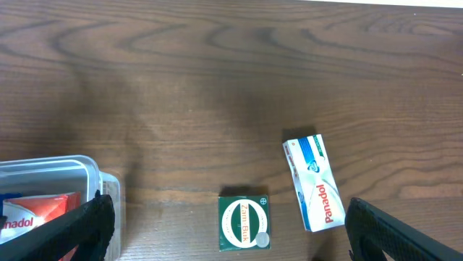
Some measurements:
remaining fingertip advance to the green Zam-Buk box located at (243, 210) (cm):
15.1
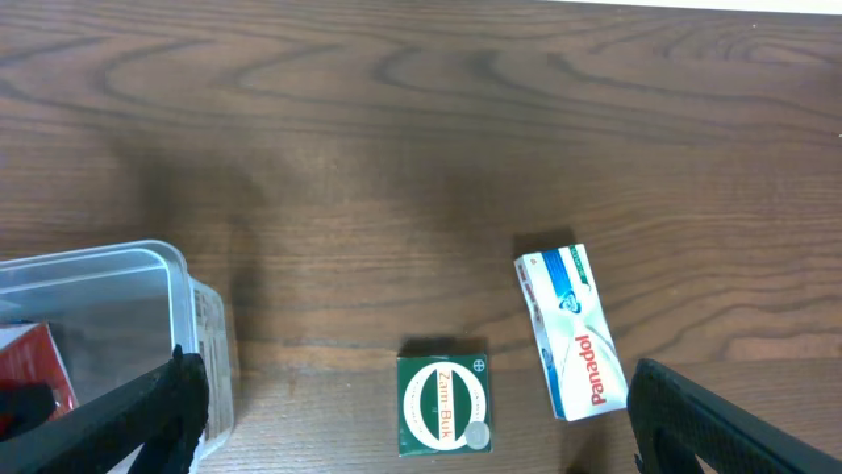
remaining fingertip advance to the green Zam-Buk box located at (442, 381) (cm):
15.1
